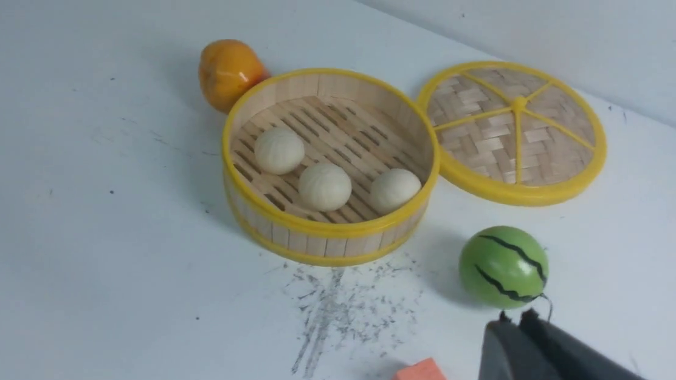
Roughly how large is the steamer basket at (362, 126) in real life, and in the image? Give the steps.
Real size ~ 20.9 cm
Edge pixels: (224, 167), (438, 167)
Size in the image = 438 - 224 = 214 px
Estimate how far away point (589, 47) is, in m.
0.674
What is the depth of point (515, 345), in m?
0.097
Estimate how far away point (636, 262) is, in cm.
55.7
